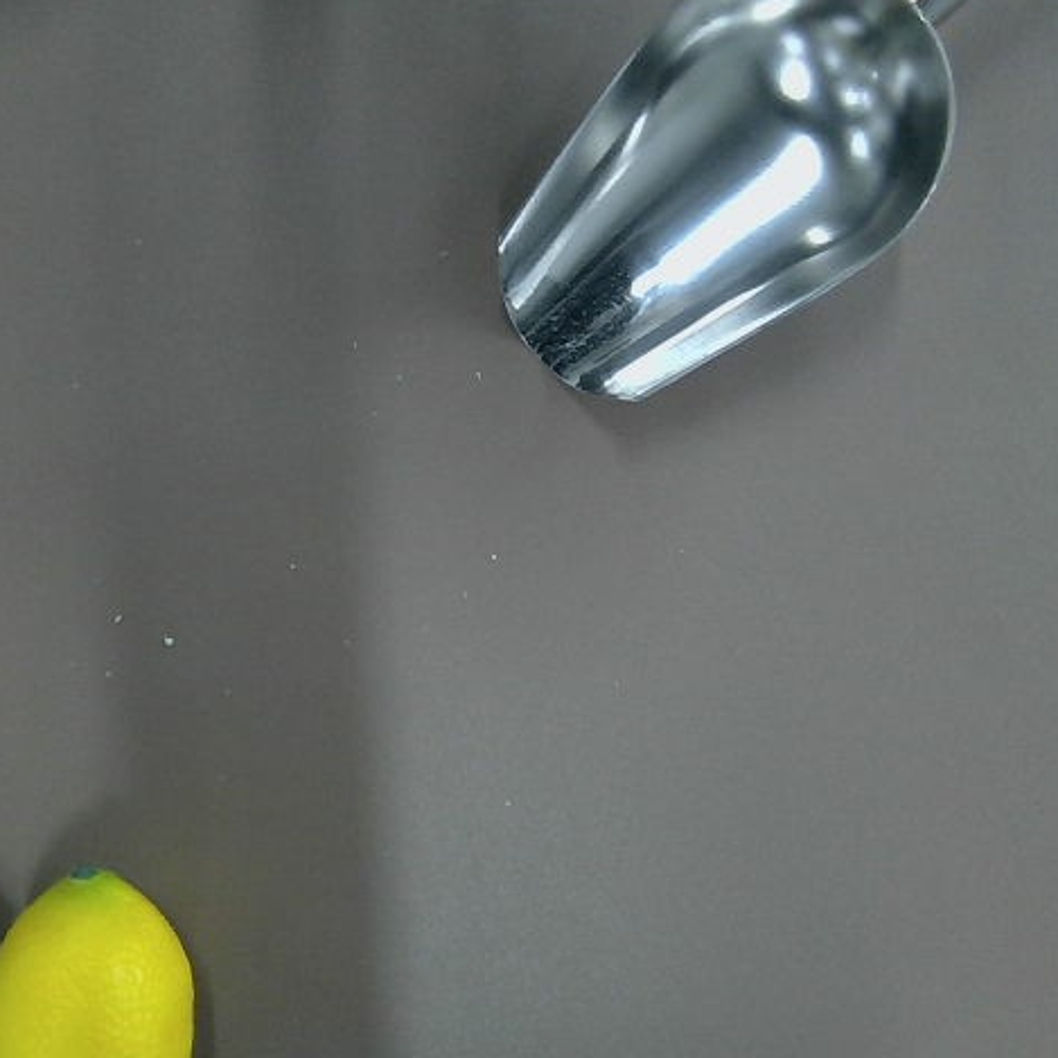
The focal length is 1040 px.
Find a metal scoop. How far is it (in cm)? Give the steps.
Pixel: (765, 145)
Endpoints: (637, 55), (868, 260)
Size in pixels = sqrt((868 - 637)^2 + (260 - 55)^2) = 309 px
Physical size ≈ 9.5 cm
Depth = focal length * physical size / size in pixels = 1040 * 9.5 / 309 = 32.0 cm
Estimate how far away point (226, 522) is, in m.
0.363
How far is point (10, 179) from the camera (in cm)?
36.0
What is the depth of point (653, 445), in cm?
35.5
